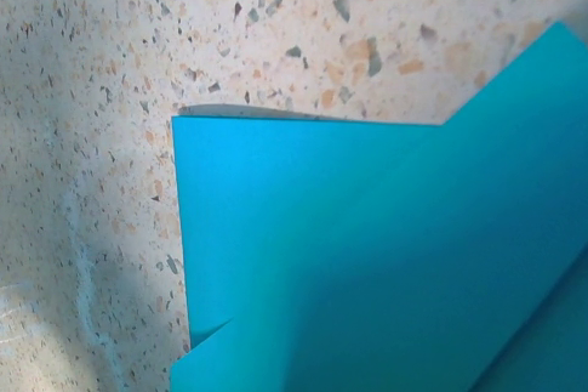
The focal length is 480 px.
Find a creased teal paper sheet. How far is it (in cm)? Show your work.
Position in the image: (432, 267)
Endpoints: (339, 209), (500, 349)
Size in the image = sqrt((500 - 339)^2 + (349 - 209)^2) = 213 px
Physical size: about 2.9 cm
Depth = focal length * physical size / size in the image = 480 * 2.9 / 213 = 6.5 cm
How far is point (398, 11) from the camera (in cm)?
5.9
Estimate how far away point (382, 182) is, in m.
0.07
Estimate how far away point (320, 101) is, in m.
0.07
